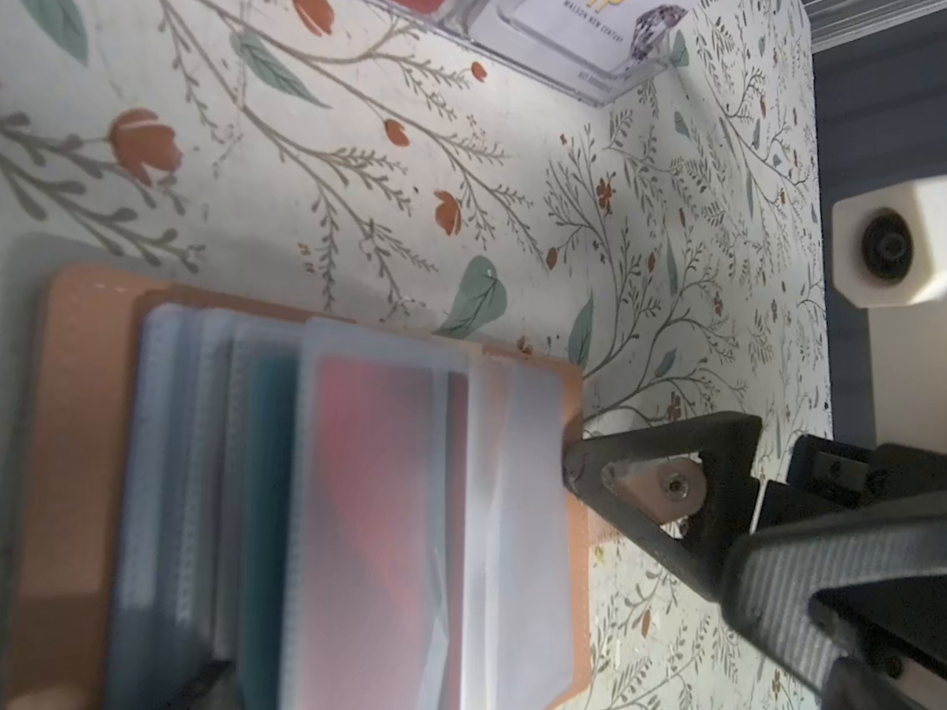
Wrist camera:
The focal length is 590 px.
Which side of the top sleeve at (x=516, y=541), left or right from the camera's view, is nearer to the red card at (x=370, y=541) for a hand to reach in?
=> left
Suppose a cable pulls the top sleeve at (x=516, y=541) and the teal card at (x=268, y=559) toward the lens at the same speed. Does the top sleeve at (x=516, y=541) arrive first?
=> no
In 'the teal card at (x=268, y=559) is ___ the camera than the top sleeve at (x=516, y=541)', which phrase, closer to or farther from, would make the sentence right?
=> closer to
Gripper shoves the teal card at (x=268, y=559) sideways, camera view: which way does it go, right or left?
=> left
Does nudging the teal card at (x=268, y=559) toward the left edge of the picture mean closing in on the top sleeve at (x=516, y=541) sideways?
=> no
